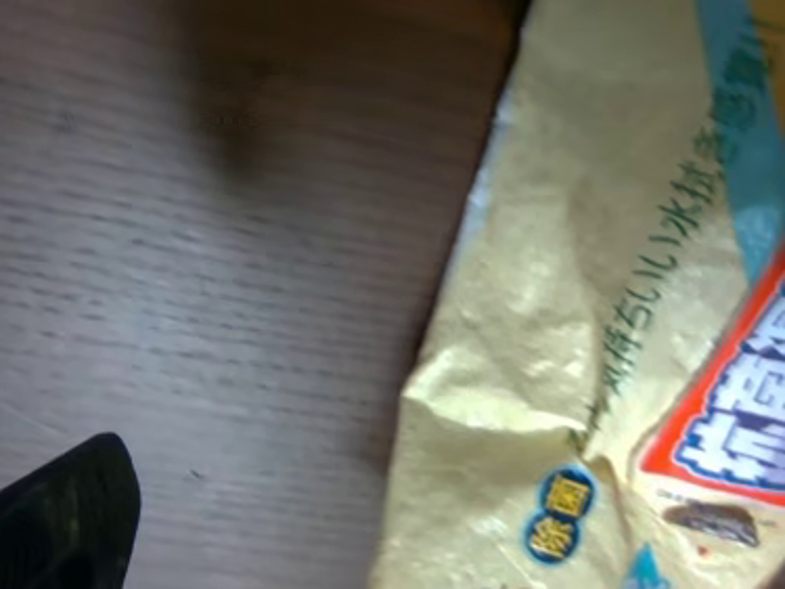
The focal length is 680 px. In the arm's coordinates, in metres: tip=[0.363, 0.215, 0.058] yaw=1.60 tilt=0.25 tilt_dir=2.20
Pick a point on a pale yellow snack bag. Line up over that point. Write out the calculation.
Pale yellow snack bag: pixel (719, 237)
Where the gripper would land: (414, 343)
Gap right in the image ≈ 0.047 m
Gap up in the image ≈ 0.028 m
Image right, in the arm's axes = (cos(yaw), sin(yaw)) = (cos(1.60), sin(1.60)) = (-0.029, 1.000)
Image up, in the arm's axes = (-sin(yaw), cos(yaw)) = (-1.000, -0.029)
Move = gap right × image right + gap up × image up = 0.047 × (-0.029, 1.000) + 0.028 × (-1.000, -0.029) = (-0.029, 0.046) m
Target = tip + move = (0.363, 0.215) + (-0.029, 0.046) = (0.334, 0.261) m
Length of the move = √((-0.029)² + 0.046²) = 0.054 m
Lined up before the move (within 0.02 m)? 0.054 ≥ 0.02, so no
